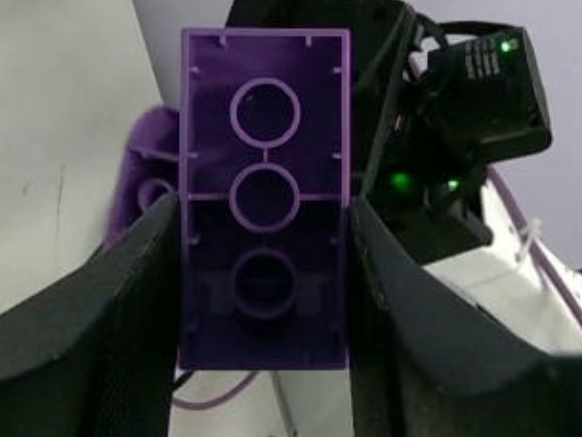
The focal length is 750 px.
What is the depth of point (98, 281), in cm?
9.7
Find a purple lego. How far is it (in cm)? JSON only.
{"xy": [266, 92], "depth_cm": 13.7}
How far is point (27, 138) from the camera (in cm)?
58.8
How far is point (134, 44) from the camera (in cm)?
78.6
